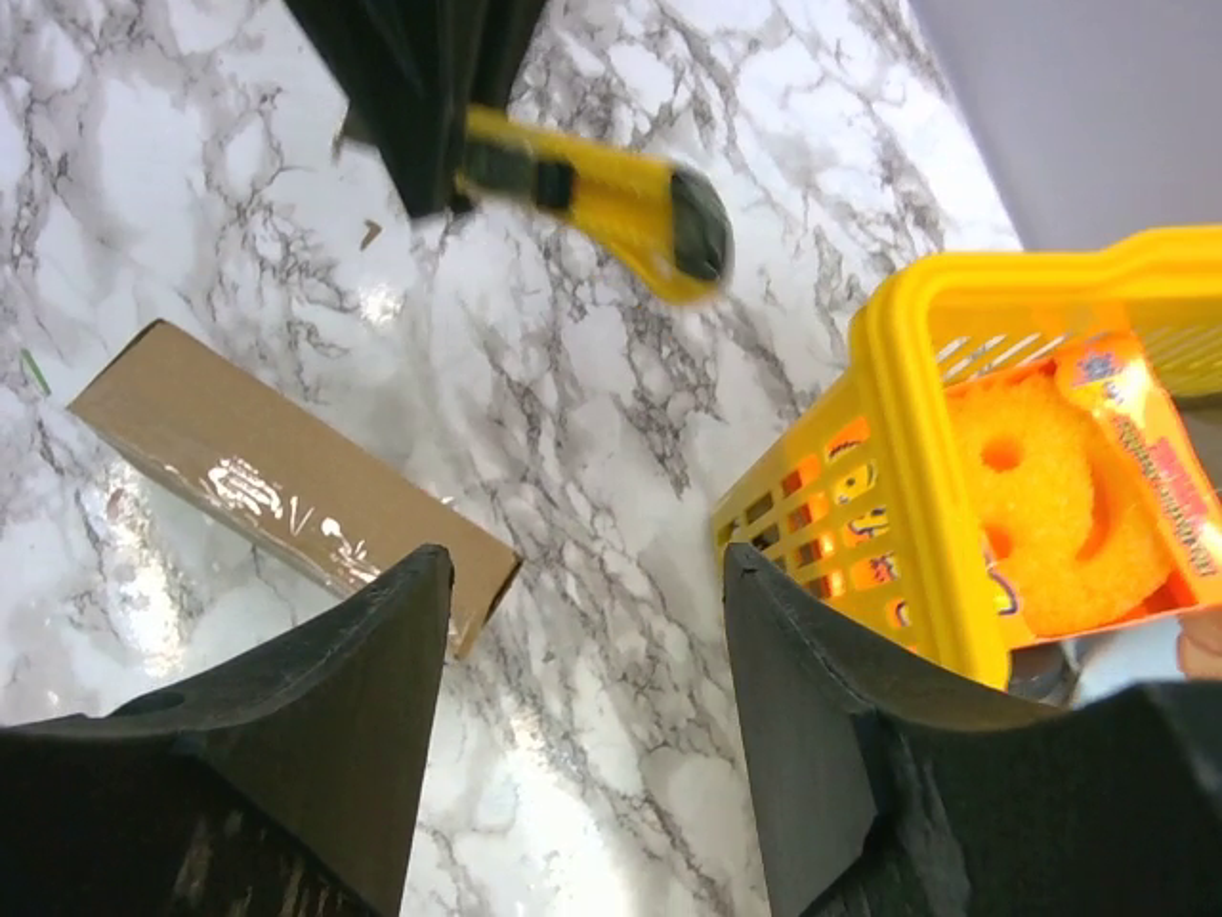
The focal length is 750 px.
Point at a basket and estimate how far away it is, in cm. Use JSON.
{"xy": [854, 501], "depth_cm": 26.1}
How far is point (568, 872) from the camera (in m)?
0.378
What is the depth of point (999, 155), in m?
0.567
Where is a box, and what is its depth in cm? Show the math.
Position in the image: (222, 440)
Opposite edges: (109, 367), (488, 614)
Span in the image = sqrt((488 - 109)^2 + (614 - 367)^2) = 452 px
True span: about 17.9 cm
Distance from the camera = focal length * true span / span in the image = 750 * 17.9 / 452 = 29.7 cm
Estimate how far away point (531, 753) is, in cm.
38.8
